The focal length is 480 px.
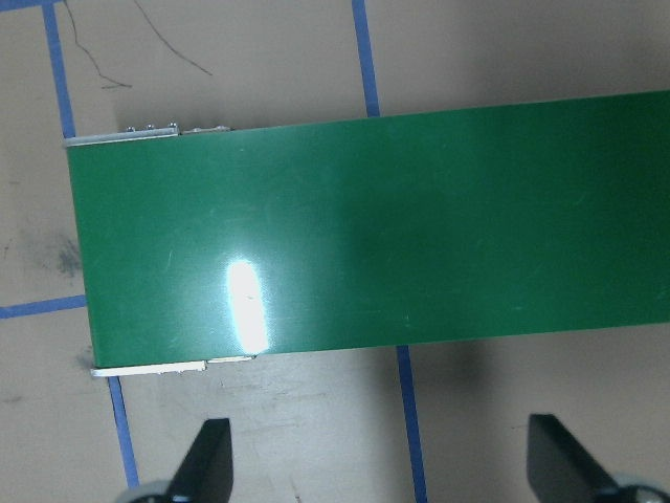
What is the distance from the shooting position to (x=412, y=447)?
402 millimetres

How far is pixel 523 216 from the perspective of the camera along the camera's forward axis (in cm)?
32.7

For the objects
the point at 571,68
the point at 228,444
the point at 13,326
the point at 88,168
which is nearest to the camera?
the point at 228,444

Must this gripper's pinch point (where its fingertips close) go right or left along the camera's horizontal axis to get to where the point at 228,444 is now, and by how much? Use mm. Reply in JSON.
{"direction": "left", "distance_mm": 45}

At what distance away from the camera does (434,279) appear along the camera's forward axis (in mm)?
330

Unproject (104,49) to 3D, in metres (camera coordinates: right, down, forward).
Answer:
(-0.187, -0.160, 0.384)

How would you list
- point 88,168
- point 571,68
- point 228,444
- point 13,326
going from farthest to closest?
point 13,326, point 571,68, point 88,168, point 228,444

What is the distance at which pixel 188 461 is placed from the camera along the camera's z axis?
12.0 centimetres

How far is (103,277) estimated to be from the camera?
333 millimetres

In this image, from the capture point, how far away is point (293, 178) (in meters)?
0.326

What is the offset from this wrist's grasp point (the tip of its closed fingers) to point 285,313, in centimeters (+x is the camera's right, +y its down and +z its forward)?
(-4.9, -1.5, 17.2)

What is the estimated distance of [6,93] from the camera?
0.389 meters

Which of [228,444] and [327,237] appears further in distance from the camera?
[327,237]

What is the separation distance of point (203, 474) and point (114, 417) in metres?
0.343

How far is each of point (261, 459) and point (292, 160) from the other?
0.253 m

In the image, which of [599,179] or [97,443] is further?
[97,443]

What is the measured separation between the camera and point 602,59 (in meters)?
0.372

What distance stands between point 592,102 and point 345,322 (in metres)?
0.220

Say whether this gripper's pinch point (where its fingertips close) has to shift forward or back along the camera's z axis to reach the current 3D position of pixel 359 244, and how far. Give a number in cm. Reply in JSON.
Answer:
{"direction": "forward", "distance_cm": 16.9}

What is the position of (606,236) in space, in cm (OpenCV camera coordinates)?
(18.1, -1.0, 32.8)

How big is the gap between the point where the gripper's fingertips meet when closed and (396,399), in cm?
25.0

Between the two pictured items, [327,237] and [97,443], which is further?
[97,443]

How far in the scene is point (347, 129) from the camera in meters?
0.322

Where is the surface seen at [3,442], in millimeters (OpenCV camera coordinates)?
(-289, 165, 414)

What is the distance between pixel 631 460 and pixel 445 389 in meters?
0.166

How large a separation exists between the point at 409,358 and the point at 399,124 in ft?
0.619

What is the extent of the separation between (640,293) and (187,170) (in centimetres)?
31.8
